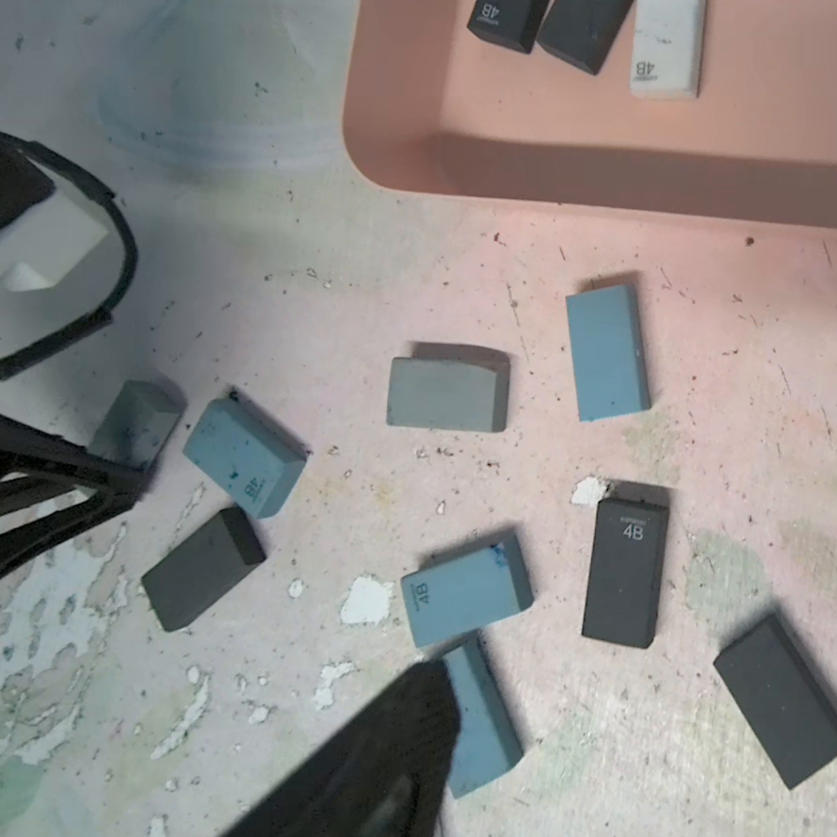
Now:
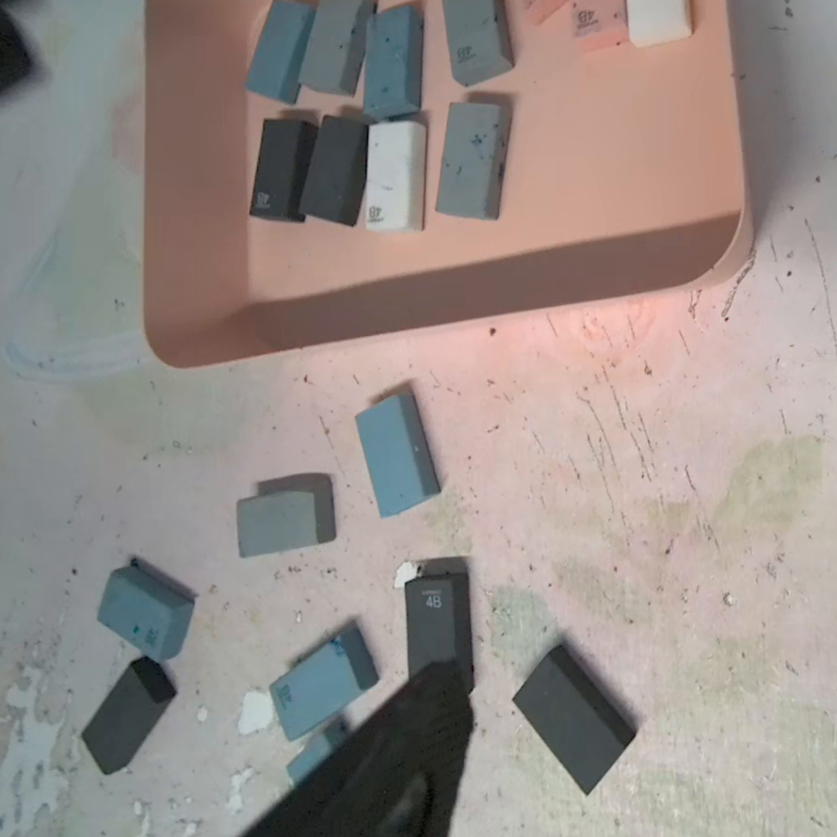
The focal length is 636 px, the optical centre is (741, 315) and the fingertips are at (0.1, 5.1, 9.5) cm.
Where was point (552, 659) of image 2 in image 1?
[769, 627]
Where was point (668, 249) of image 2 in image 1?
out of view
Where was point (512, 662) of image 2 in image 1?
[707, 619]
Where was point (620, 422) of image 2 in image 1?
out of view
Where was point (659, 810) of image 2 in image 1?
out of view
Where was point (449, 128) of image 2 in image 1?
out of view
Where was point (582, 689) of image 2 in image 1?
[799, 669]
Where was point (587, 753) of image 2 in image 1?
[801, 742]
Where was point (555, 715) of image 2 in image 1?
[767, 689]
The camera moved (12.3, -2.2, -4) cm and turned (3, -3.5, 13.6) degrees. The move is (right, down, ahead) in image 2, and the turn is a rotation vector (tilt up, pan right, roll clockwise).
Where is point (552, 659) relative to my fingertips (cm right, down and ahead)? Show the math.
Match in image 1: (769, 627)
Lens distortion: small
Corrected for the turn = (769, 627) rotated by (-3, 3.5, -13.6) degrees = (888, 651)
Parallax in x = 888 - 552 = 336 px
Pixels from centre = 888 - 741 = 147 px
Depth = (focal length * move right - pixels from centre * move ahead) / parallax = (636 * 12.3 - 147 * (-4)) / 336 = (7822.8 - (-588)) / 336 = 8410.8 / 336 = 25.0 cm
Right of the camera ≈ -7.5 cm
Down from the camera ≈ 12.6 cm
Offset = (right, down, depth) - fingertips = (-7.5, 12.6, 25.0) - (0.1, 5.1, 9.5) = (-7.6, 7.5, 15.5) cm
If I closed now, would that point be between the fingertips? no
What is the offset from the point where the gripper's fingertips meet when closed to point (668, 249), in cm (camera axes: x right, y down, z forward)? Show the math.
Match in image 1: out of view, so can't triangulate
Depth ≈ 26.2 cm
Right of the camera = (x - centre x) * depth / focal length = (668 - 741) * 26.2 / 636 = -3.0 cm
Down from the camera = (y - centre y) * depth / focal length = (249 - 315) * 26.2 / 636 = -2.7 cm
Offset = (right, down, depth) - fingertips = (-3.0, -2.7, 26.2) - (0.1, 5.1, 9.5) = (-3.1, -7.8, 16.7) cm
If I closed now, would that point be between the fingertips? no
